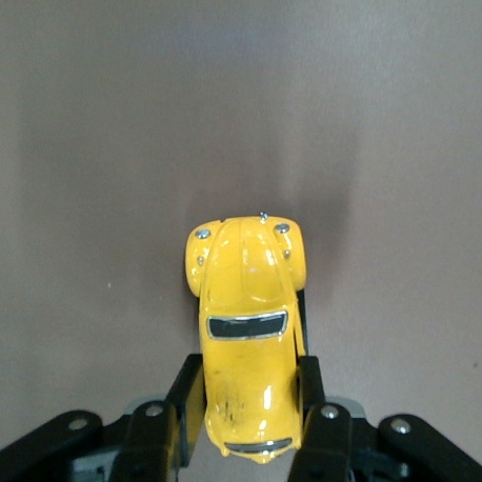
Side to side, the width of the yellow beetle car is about 3.9 cm.
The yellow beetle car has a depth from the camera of 15.0 cm.
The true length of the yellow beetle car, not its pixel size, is 9.3 cm.
